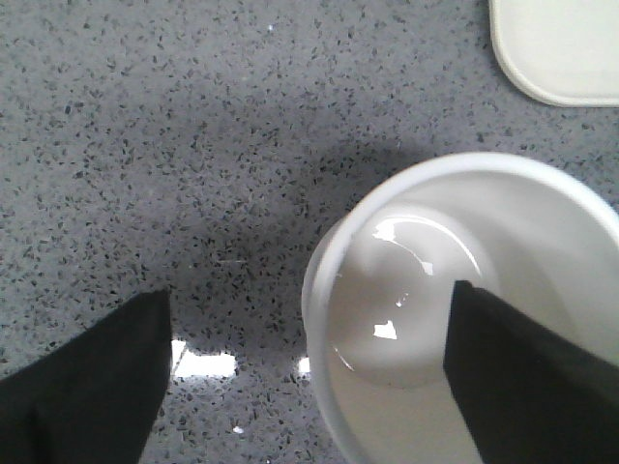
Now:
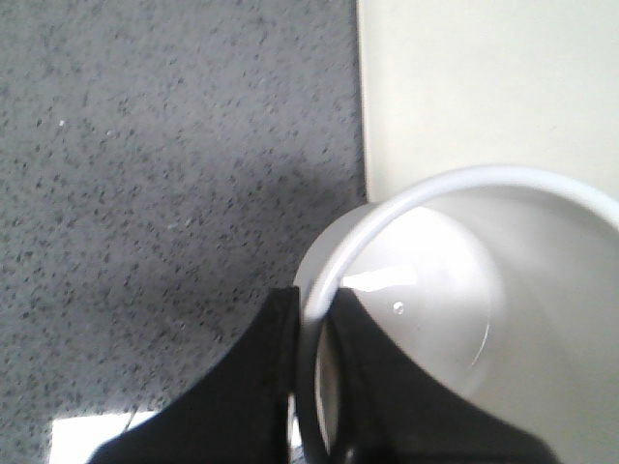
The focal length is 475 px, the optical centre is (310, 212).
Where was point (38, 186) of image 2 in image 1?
[85, 23]
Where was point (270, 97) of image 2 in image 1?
out of view
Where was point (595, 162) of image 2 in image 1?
out of view
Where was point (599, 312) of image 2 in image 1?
out of view
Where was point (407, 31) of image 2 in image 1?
out of view
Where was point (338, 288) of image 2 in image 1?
moved
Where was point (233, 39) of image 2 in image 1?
out of view
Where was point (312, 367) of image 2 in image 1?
on the gripper
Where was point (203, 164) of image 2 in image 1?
[281, 0]
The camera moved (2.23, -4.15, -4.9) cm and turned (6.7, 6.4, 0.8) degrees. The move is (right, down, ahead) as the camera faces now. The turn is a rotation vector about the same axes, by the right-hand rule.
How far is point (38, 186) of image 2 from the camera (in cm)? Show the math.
In image 1: (85, 23)
Lens distortion: small
Without the rotation = (85, 23) rotated by (-6.7, -6.4, -0.8) degrees = (24, 79)
Disparity in y = 79 − 186 = -107 px
Pixels from centre = 79 − 212 = -133 px
Depth = (focal length × move down − pixels from centre × move ahead) ÷ disparity = (475 × (-4.15) − (-133) × (-4.9)) ÷ (-107) = (-1971.25 − 651.7) ÷ (-107) = -2622.95 ÷ (-107) = 24.5 cm
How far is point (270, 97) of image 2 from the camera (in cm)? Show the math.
In image 1: out of view, so can't triangulate
Depth by eye ≈ 28.3 cm
